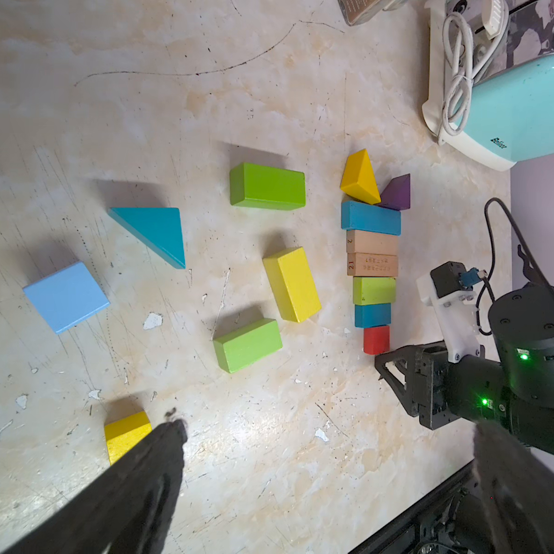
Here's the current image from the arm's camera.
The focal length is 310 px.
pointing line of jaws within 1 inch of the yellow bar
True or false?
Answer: False
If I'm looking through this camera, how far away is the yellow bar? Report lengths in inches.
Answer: About 10.8 inches
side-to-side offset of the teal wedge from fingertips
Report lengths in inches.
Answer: Left: 4.4 inches
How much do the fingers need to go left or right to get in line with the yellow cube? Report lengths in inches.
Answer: Left: 5.0 inches
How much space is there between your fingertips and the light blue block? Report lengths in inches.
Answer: About 6.8 inches
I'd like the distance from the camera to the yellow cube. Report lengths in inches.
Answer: About 7.9 inches
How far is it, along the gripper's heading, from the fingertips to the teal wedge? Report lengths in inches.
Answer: About 5.3 inches
